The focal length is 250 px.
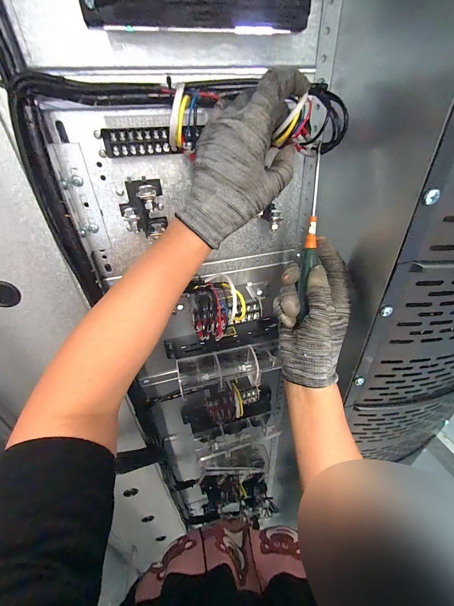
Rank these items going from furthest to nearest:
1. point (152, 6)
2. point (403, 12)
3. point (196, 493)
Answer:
point (196, 493), point (403, 12), point (152, 6)

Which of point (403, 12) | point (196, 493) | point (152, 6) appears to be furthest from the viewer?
point (196, 493)

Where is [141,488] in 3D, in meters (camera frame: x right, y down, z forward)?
(-0.256, 0.554, 0.758)

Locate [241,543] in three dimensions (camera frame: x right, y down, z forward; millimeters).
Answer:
(15, 259, 272)

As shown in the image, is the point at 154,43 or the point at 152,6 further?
the point at 154,43

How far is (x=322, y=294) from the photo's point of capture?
0.872 ft

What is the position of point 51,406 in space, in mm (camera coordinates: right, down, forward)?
(-157, 93, 227)

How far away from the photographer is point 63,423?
0.727ft

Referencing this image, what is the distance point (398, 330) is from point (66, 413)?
321 mm

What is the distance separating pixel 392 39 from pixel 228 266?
281 mm

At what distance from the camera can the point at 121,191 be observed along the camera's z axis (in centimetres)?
28.3

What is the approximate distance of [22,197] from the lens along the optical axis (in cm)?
26.1

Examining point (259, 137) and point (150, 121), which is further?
point (150, 121)

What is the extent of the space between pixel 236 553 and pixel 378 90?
1.620 ft

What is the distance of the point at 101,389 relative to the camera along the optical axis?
0.790ft

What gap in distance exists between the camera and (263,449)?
2.247 ft

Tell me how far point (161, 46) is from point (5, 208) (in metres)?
0.220

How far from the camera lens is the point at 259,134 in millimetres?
203

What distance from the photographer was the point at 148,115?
0.253 meters

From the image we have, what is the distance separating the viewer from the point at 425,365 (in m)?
0.281

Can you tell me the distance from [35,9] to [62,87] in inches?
2.21

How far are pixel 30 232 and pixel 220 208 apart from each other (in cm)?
21.6

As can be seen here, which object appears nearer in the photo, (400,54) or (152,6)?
(152,6)
